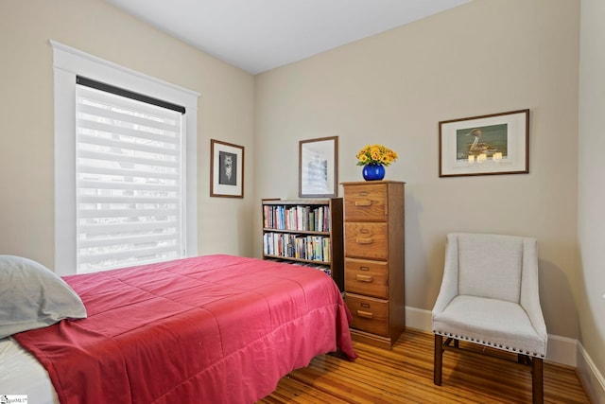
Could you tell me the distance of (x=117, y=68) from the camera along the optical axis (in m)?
2.61

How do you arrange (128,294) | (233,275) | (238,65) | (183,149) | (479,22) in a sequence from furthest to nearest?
(238,65)
(183,149)
(479,22)
(233,275)
(128,294)

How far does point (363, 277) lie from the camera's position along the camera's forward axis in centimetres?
253

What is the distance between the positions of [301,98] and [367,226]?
72.4 inches

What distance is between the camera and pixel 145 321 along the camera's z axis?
1277mm

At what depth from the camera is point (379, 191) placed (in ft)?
8.02

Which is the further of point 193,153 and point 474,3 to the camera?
point 193,153

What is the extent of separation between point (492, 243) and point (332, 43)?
2454 mm

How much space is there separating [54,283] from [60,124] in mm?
1570

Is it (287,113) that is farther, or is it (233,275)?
(287,113)

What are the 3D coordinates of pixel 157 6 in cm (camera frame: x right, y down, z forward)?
(-123, -166, 258)

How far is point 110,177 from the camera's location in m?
2.59

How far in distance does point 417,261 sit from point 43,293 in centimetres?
263

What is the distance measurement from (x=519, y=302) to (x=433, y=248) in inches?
29.6

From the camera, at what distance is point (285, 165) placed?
3.68 m

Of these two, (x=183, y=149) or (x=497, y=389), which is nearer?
(x=497, y=389)

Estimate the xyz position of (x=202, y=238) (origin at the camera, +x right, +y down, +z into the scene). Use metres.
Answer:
(-1.09, 0.40, 3.31)

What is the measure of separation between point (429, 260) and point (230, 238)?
2202 mm

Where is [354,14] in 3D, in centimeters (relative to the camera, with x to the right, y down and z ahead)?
(46, -167, 271)

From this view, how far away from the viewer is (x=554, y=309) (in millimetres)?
2230

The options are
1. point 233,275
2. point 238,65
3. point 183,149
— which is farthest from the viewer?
point 238,65

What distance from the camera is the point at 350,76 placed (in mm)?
3178

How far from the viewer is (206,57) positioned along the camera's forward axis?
3.37 m
